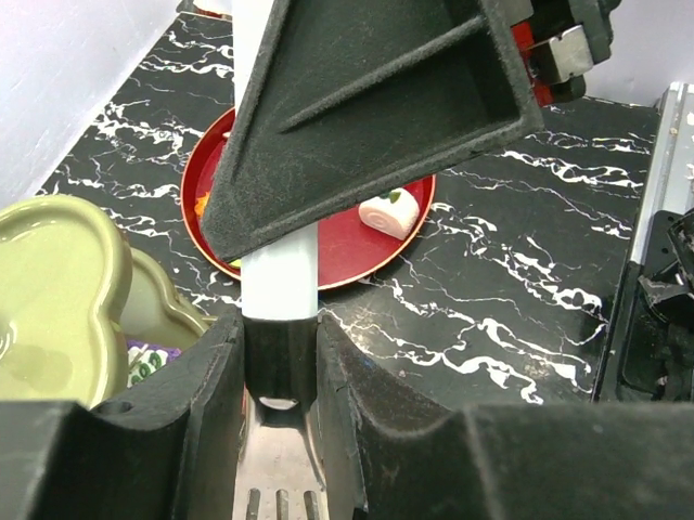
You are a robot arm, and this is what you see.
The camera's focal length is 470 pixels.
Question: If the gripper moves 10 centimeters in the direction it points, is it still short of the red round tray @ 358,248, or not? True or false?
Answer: true

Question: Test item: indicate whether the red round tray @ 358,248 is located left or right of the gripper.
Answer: right

